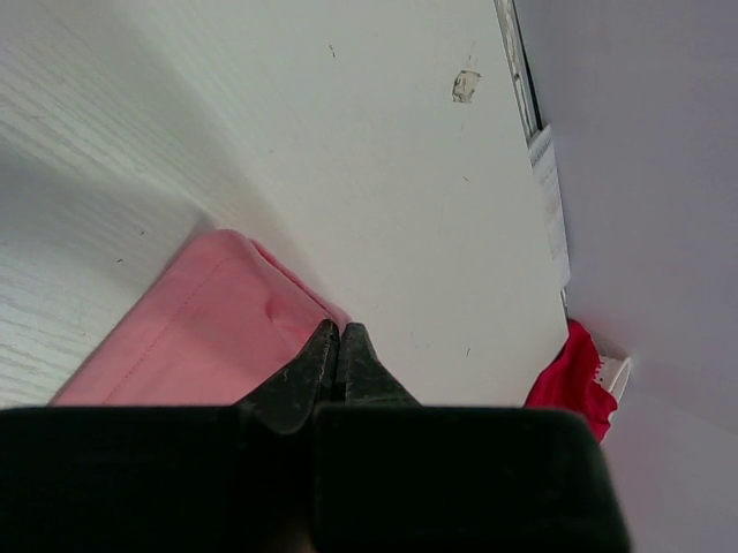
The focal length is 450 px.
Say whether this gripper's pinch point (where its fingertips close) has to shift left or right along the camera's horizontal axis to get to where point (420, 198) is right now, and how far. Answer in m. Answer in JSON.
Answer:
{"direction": "right", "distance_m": 0.047}

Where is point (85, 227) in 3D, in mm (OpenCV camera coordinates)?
(-101, -20, 166)

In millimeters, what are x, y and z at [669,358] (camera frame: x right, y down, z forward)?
(515, 130, 747)

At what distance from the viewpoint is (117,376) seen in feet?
0.63

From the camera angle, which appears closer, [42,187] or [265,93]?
[42,187]

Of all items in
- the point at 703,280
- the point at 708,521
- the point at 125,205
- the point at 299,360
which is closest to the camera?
the point at 299,360

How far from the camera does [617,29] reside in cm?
32.3

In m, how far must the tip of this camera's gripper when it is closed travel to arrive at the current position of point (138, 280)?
0.10

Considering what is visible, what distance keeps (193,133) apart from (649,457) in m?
1.05

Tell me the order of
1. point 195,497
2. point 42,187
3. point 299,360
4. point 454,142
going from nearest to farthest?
1. point 195,497
2. point 299,360
3. point 42,187
4. point 454,142

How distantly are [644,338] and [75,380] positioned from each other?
80.6 centimetres

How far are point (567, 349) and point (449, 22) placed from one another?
0.65 metres

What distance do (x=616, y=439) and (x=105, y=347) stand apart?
3.380 feet

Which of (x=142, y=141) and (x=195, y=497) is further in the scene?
(x=142, y=141)

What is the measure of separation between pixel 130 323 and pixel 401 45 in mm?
200

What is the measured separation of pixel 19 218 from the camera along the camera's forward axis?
15.0cm

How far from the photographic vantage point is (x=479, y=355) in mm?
498

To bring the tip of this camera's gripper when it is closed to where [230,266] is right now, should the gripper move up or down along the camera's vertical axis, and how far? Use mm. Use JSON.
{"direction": "up", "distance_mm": 23}

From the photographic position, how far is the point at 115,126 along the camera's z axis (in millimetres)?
161

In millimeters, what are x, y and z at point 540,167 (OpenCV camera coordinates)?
(189, -119, 473)

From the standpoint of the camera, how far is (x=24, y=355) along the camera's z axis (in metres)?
0.17

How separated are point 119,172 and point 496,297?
1.282 feet

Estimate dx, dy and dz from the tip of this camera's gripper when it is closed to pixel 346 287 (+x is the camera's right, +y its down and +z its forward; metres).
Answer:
(-0.003, -0.013, 0.139)

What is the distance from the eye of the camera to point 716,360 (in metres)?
0.66

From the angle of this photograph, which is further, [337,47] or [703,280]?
[703,280]

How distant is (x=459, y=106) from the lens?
1.016ft

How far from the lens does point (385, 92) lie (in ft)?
0.83
